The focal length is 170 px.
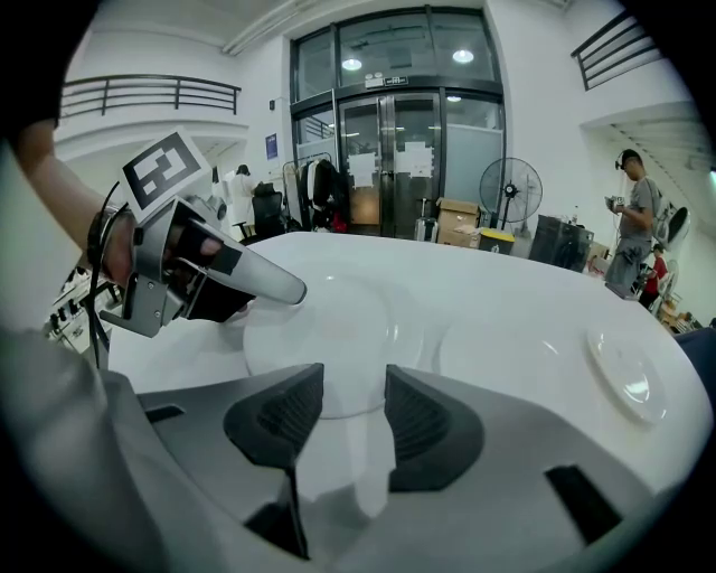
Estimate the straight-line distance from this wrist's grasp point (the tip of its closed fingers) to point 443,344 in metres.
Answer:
0.097

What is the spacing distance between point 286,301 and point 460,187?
2966 millimetres

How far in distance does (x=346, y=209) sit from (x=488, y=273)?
2718 mm

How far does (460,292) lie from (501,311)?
2.39 inches

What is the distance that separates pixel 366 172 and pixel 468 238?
1.915 meters

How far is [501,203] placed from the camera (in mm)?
1898

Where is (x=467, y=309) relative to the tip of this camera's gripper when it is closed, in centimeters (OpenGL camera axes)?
(14.2, 2.1, -7.6)

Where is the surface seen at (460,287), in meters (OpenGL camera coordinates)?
(0.155, -0.006, -0.228)

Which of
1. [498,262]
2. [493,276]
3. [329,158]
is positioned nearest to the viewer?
[493,276]

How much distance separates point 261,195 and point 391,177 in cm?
197.9

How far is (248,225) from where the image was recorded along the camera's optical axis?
7.462 feet

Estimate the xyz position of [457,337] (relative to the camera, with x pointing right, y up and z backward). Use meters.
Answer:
(0.100, -0.054, -0.148)

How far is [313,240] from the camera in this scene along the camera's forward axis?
1.589 feet

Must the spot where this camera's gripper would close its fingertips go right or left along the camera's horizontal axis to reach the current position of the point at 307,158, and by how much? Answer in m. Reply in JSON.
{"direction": "left", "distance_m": 0.833}

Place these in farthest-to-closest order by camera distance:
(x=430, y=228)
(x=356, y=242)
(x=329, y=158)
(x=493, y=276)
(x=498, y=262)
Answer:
(x=329, y=158)
(x=430, y=228)
(x=356, y=242)
(x=498, y=262)
(x=493, y=276)

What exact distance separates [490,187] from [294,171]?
3.324 m

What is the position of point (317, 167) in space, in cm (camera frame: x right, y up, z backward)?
(-56.8, 168.7, -215.3)

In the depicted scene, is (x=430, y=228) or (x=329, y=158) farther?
(x=329, y=158)

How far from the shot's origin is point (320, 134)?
7.909ft

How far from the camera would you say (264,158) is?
2588mm

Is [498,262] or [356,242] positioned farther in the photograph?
[356,242]

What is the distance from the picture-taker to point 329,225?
2.885 m

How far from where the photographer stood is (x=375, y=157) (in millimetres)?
2333

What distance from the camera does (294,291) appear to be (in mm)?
142

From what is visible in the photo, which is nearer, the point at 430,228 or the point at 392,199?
the point at 430,228

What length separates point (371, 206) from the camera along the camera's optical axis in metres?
2.764
